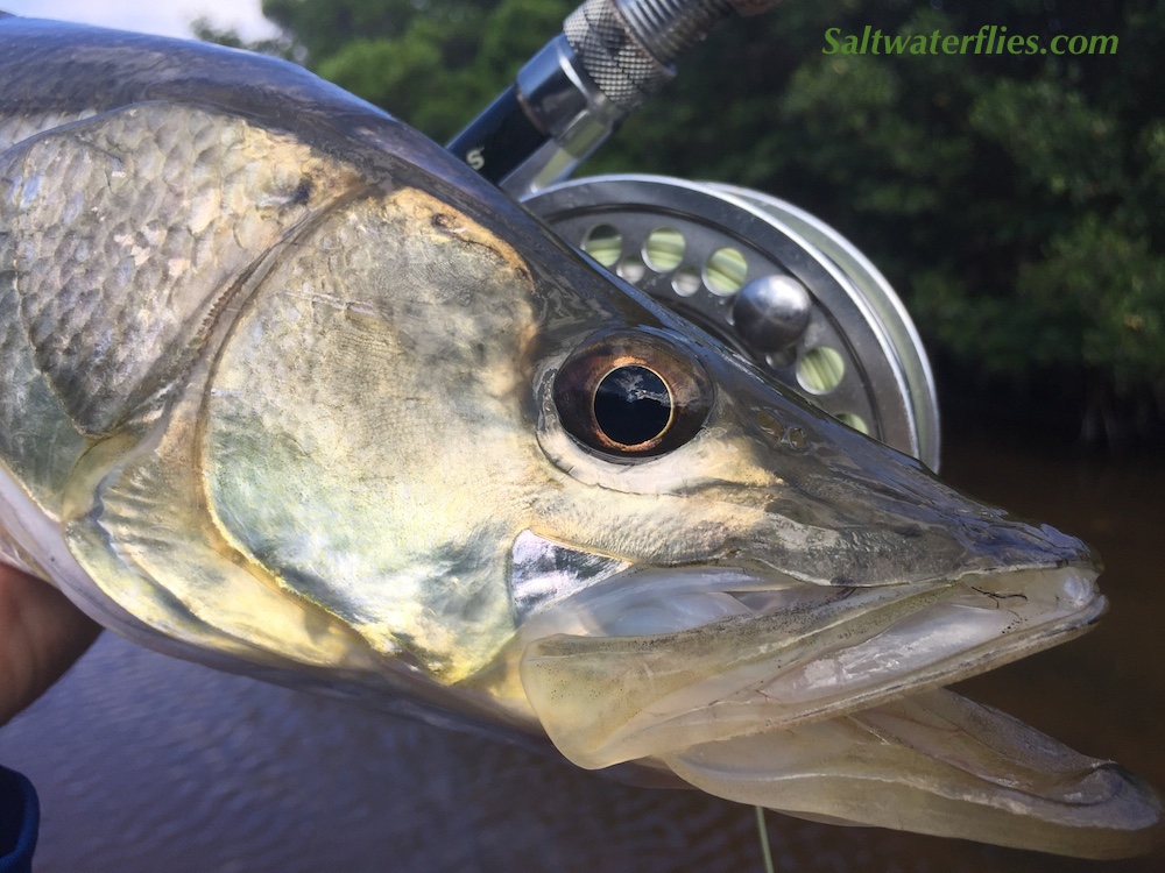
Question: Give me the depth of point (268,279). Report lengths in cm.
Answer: 15.7

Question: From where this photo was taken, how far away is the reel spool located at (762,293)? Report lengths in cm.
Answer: 23.1

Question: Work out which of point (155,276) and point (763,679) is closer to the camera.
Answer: point (763,679)

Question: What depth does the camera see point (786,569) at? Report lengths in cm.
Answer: 13.9

